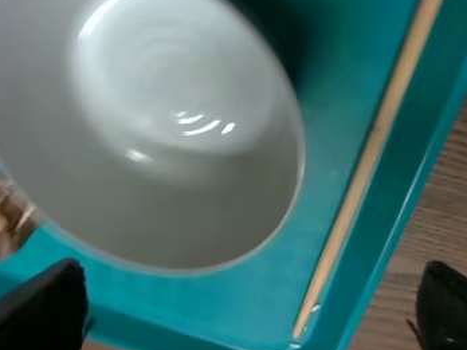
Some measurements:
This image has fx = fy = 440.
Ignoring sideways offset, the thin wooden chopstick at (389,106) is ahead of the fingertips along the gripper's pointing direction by 0.082 m.
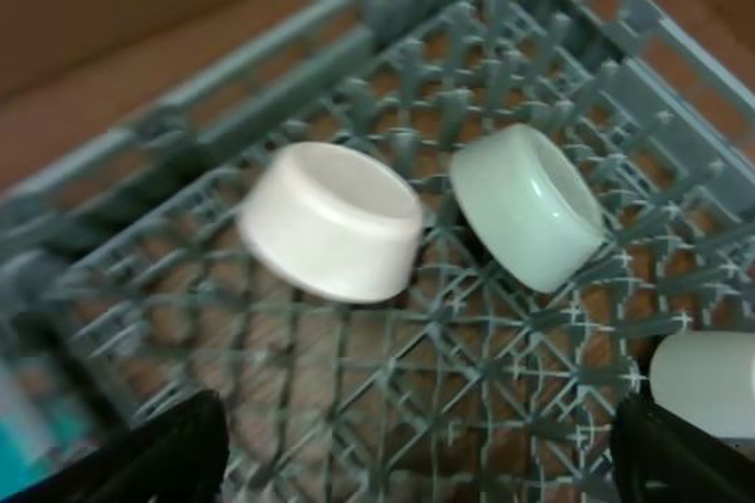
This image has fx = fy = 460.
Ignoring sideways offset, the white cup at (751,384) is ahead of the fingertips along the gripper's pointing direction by 0.130 m.
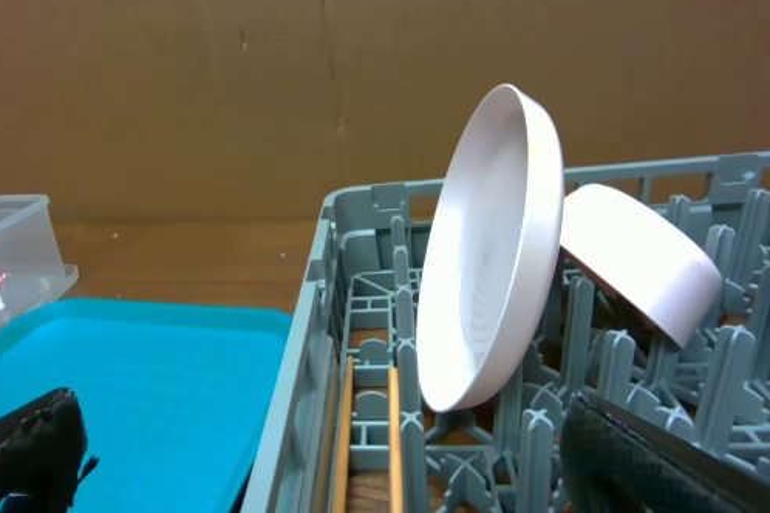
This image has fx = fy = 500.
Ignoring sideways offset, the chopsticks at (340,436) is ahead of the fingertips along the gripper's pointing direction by 0.149 m.
